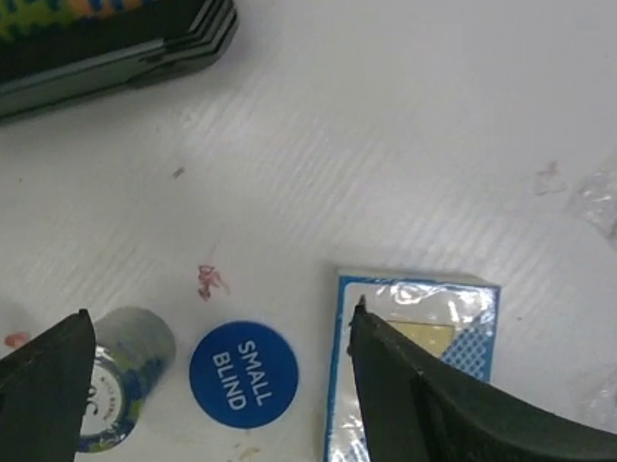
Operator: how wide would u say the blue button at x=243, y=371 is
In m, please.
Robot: 0.05m
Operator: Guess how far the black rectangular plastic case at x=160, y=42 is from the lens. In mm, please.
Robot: 202mm
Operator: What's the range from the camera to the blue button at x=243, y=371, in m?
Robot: 0.26m
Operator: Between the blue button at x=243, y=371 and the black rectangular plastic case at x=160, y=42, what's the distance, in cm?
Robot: 14cm
